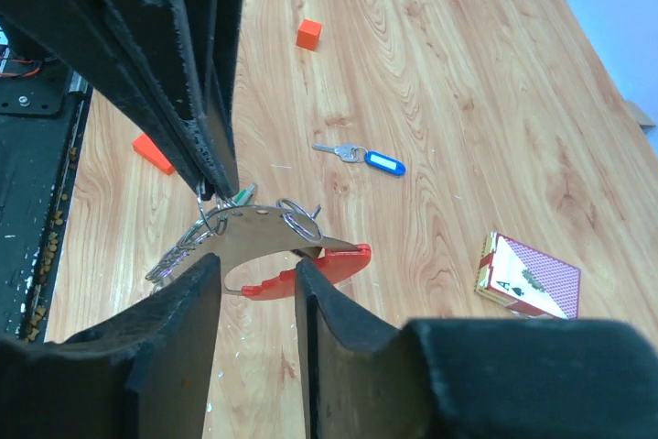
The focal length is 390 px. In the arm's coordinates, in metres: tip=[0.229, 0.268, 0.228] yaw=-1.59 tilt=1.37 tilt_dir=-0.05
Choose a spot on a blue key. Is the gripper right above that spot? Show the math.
Blue key: pixel (382, 162)
Where the gripper would land: (229, 357)
Gap right in the image ≈ 0.160 m
Gap up in the image ≈ 0.208 m
Image right, in the arm's axes = (cos(yaw), sin(yaw)) = (cos(-1.59), sin(-1.59)) = (-0.019, -1.000)
Image up, in the arm's axes = (-sin(yaw), cos(yaw)) = (1.000, -0.019)
Move = gap right × image right + gap up × image up = 0.160 × (-0.019, -1.000) + 0.208 × (1.000, -0.019) = (0.205, -0.164) m
New position = tip + move = (0.229, 0.268) + (0.205, -0.164) = (0.434, 0.104) m
Length of the move = √(0.205² + (-0.164)²) = 0.263 m
Lined up (within 0.02 m)? 0.263 ≥ 0.02, so no
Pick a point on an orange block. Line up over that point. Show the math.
Orange block: pixel (140, 148)
Where the gripper would land: (229, 357)
Gap right in the image ≈ -0.103 m
Gap up in the image ≈ 0.202 m
Image right, in the arm's axes = (cos(yaw), sin(yaw)) = (cos(-1.59), sin(-1.59)) = (-0.019, -1.000)
Image up, in the arm's axes = (-sin(yaw), cos(yaw)) = (1.000, -0.019)
Move = gap right × image right + gap up × image up = -0.103 × (-0.019, -1.000) + 0.202 × (1.000, -0.019) = (0.204, 0.099) m
New position = tip + move = (0.229, 0.268) + (0.204, 0.099) = (0.433, 0.367) m
Length of the move = √(0.204² + 0.099²) = 0.227 m
Lined up before moving (within 0.02 m)? 0.227 ≥ 0.02, so no
